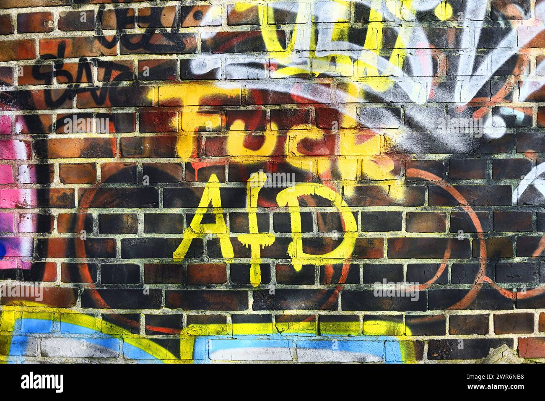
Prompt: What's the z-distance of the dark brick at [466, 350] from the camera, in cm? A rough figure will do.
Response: I'd say 121 cm.

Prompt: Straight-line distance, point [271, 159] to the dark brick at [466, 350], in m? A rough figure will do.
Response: ~0.71 m

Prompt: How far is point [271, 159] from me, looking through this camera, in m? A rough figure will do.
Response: The depth is 1.20 m.

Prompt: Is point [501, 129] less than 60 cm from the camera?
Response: no

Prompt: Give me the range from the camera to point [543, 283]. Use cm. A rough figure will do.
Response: Point [543, 283] sits about 121 cm away.

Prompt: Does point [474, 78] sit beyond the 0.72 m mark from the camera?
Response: yes

